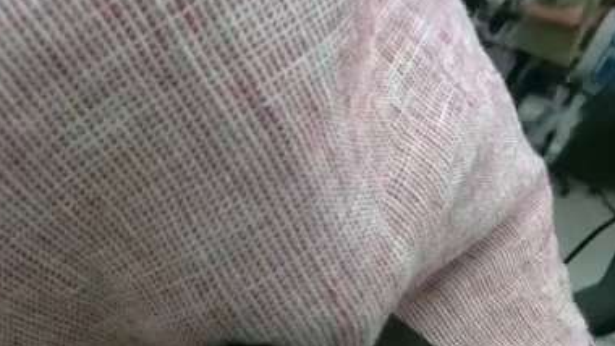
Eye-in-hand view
Operator: Along the viewing direction, how far away is the spot at pixel 225,34?
Robot: 0.067 m.
Operator: What's the distance to the spot at pixel 387,304 from the camera position?
Robot: 0.079 m.
Operator: What's the as-the-crow-flies distance from the spot at pixel 246,130 to the spot at pixel 387,304?
Robot: 0.034 m.
Operator: How far does the spot at pixel 434,207 lie from the point of view of this shot?
Robot: 0.086 m.
